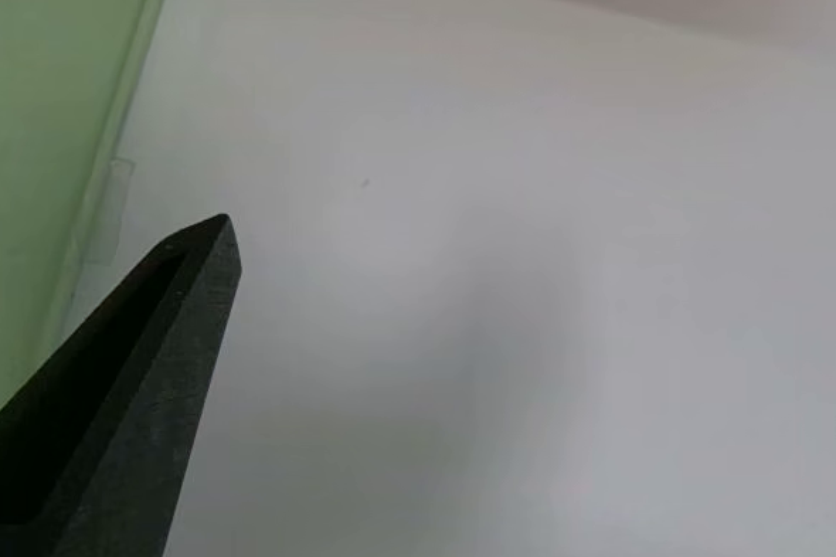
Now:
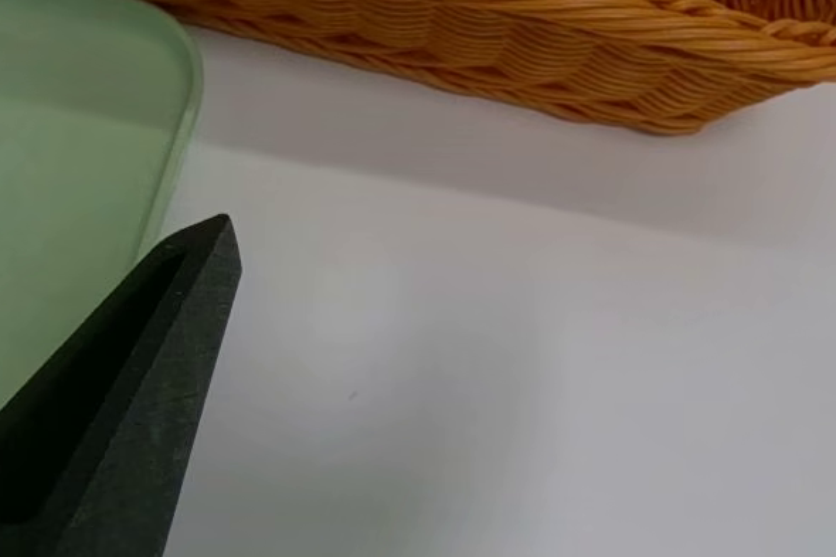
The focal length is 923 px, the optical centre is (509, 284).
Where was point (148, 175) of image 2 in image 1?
out of view
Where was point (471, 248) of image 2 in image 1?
[490, 40]
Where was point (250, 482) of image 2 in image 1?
[260, 265]
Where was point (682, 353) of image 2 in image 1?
[710, 155]
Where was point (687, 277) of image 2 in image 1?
[718, 78]
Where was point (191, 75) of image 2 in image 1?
out of view
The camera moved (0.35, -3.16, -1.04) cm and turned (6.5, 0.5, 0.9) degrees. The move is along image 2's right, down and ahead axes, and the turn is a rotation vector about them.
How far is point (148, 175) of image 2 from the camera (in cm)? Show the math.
Same point in image 1: out of view, so can't triangulate
Depth by eye: about 29.0 cm
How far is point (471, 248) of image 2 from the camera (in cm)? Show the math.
Same point in image 1: (490, 40)
Lens distortion: small
Corrected for the turn = (490, 40) rotated by (-6.5, -0.5, -0.9) degrees = (480, 150)
Disparity in y = 150 - 248 = -98 px
Pixels from centre = 150 - 284 = -134 px
Depth = (focal length * move down - pixels from centre * move ahead) / disparity = (923 * (-3.16) - (-134) * (-1.04)) / (-98) = (-2916.68 - 139.36) / (-98) = -3056.04 / (-98) = 31.2 cm
